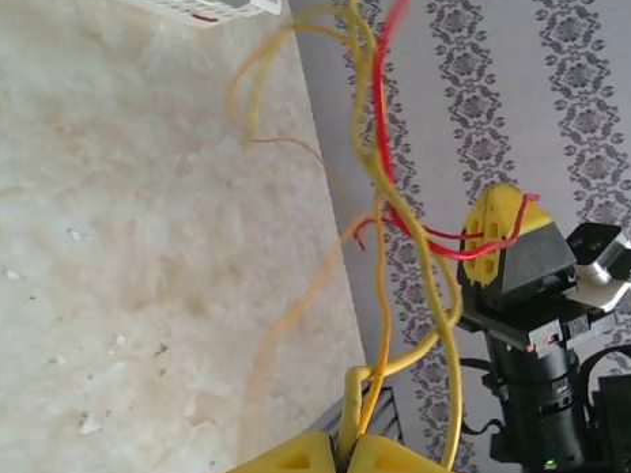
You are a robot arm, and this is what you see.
**Give the depth of pixel (x=132, y=351) relative to the camera.
1. 76 millimetres
2. 357 millimetres
3. 164 millimetres
4. 775 millimetres**
2

**What distance is pixel (x=627, y=411) from the camera at?
1. 329 millimetres
2. 1055 millimetres
3. 716 millimetres
4. 485 millimetres**
1

**Tell me the distance from the camera to pixel (x=558, y=295).
1. 187 millimetres
2. 334 millimetres
3. 105 millimetres**
2

**For this image, is pixel (x=490, y=408) less than 370 millimetres away from the camera?
1. No
2. Yes**
1

**Depth reading at pixel (x=574, y=441)?
1. 346 millimetres
2. 218 millimetres**
1

**does pixel (x=172, y=359) sit further than 800 millimetres away from the lens
1. No
2. Yes**
1

**how far is it pixel (x=132, y=351) to pixel (x=172, y=359)
1. 23 millimetres
2. 39 millimetres
3. 14 millimetres**
2

**Quick one: depth of pixel (x=305, y=23)?
1. 815 millimetres
2. 1535 millimetres**
1

